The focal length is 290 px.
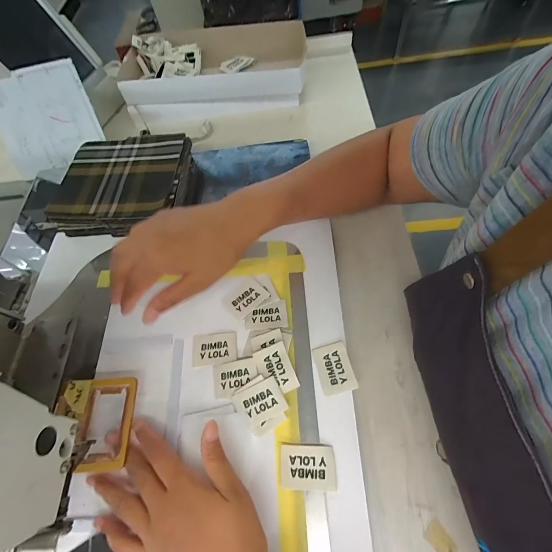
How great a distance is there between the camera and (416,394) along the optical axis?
0.303 m

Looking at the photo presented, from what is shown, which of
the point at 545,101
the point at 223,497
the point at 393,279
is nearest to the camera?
the point at 545,101

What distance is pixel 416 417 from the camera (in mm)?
294

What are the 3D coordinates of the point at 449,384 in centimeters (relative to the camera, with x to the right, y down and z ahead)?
(13.6, 8.5, 23.0)

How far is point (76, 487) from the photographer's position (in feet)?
0.940

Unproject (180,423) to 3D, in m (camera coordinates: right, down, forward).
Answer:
(-0.096, 0.148, 0.296)

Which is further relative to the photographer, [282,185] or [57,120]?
[57,120]

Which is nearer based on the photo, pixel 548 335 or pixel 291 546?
pixel 548 335

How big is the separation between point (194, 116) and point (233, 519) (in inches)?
23.07

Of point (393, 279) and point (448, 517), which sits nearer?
point (448, 517)

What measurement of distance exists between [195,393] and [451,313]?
25.4cm

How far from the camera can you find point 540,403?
18.3cm

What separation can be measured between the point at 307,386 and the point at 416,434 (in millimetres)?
114

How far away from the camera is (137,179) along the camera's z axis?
0.406 m

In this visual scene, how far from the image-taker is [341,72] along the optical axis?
0.565 m

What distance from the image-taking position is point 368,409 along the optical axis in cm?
29.7

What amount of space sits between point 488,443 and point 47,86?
67.6cm

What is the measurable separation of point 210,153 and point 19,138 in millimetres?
317

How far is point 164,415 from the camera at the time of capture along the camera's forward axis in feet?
0.990

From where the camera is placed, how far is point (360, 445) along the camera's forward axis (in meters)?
0.284

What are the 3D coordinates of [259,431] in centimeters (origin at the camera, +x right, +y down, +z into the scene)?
(-1.6, 14.9, 28.2)

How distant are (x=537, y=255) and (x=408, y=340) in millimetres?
168

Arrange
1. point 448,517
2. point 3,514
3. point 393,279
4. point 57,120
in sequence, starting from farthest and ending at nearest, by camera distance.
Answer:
point 57,120, point 393,279, point 448,517, point 3,514
